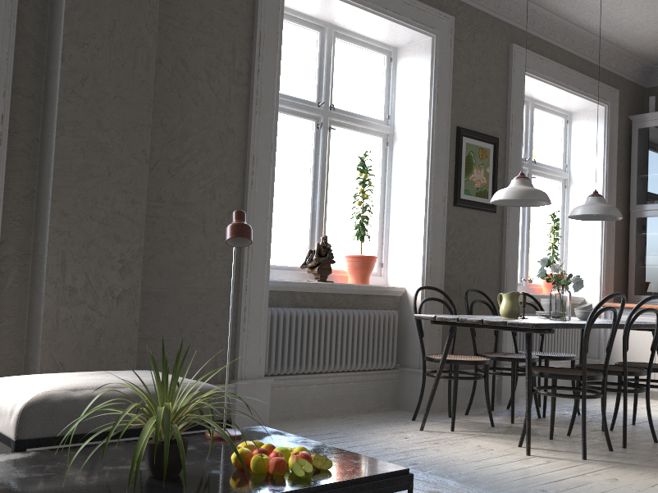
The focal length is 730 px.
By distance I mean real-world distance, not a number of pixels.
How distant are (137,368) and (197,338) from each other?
0.38m

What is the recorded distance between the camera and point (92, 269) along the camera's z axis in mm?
3524

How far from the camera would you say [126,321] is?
3629 millimetres

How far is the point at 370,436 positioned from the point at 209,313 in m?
1.19

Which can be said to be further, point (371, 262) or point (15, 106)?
point (371, 262)

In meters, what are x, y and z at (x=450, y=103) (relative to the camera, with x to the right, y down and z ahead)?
(0.91, -1.08, 5.46)

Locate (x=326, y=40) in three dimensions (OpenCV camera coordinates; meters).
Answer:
(-0.02, -1.47, 5.22)

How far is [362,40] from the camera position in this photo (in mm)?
5452

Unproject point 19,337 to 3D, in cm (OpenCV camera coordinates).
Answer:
(-146, 43, 350)

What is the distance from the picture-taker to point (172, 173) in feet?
13.2

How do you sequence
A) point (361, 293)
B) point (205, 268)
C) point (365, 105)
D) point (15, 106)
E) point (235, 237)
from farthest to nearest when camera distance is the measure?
1. point (365, 105)
2. point (361, 293)
3. point (205, 268)
4. point (15, 106)
5. point (235, 237)

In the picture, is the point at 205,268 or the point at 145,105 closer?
the point at 145,105

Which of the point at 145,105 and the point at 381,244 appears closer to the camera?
the point at 145,105

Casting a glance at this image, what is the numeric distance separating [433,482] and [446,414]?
1939 mm

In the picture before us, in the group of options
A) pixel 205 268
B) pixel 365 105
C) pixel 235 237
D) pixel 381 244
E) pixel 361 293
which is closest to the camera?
pixel 235 237

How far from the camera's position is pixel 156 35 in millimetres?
3753

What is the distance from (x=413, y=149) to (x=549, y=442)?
2330mm

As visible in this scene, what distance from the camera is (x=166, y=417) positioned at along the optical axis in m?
1.98

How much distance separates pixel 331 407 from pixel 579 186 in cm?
370

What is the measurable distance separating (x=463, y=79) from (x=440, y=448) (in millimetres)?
2931

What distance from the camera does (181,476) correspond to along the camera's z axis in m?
2.14

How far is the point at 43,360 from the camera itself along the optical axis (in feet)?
11.1

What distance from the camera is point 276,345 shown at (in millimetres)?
4626
